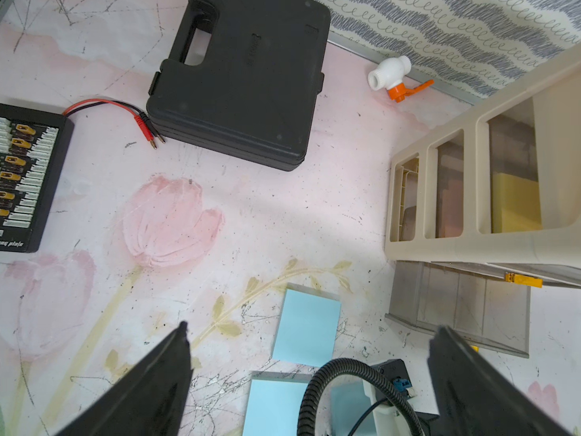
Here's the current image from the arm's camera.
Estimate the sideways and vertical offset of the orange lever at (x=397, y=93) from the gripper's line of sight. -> right: 14.6 cm, up: 2.3 cm
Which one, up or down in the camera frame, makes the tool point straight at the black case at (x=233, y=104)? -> up
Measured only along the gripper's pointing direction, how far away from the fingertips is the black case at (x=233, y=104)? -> around 26.0 cm
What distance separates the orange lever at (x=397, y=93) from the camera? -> around 45.2 cm
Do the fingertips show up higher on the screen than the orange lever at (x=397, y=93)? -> no
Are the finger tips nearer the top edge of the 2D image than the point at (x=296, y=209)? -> no
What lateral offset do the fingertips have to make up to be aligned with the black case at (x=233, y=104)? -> left: 9.1 cm
